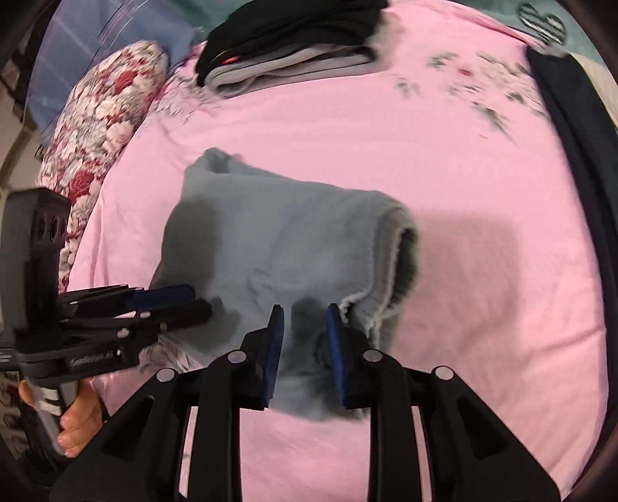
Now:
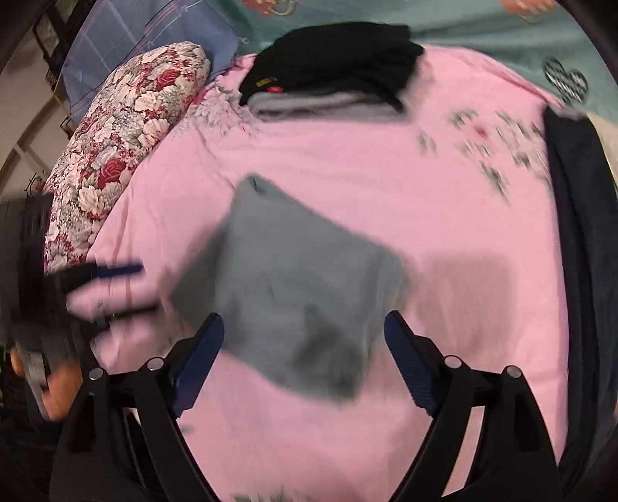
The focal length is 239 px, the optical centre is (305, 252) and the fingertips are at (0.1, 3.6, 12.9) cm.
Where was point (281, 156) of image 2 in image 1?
[245, 127]
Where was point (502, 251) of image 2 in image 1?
[516, 191]
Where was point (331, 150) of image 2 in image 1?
[300, 109]
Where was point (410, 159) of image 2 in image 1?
[391, 104]
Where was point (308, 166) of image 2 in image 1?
[276, 130]
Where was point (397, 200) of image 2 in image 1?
[385, 148]
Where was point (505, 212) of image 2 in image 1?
[508, 148]
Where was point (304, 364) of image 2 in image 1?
[302, 362]
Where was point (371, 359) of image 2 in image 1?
[386, 339]
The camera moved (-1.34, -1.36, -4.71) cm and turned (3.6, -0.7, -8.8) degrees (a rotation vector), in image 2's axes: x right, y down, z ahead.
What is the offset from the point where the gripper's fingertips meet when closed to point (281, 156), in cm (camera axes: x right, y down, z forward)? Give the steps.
Match in image 1: (245, 127)
Lens distortion: too large to triangulate
Estimated depth ≈ 32.6 cm
Right of the camera ≈ -3.6 cm
Down from the camera ≈ -13.9 cm
Offset = (right, down, depth) − fingertips = (-3.6, -13.9, 32.6) − (0.1, 3.6, 12.9) = (-3.7, -17.5, 19.7) cm
Between the fingers? no
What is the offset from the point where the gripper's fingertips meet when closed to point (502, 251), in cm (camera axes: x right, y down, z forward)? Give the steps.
Match in image 1: (516, 191)
Lens distortion: too large to triangulate
Estimated depth ≈ 19.4 cm
Right of the camera ≈ 21.5 cm
Down from the camera ≈ -0.1 cm
Offset = (right, down, depth) − fingertips = (21.5, -0.1, 19.4) − (0.1, 3.6, 12.9) = (21.4, -3.7, 6.5) cm
Between the fingers? no
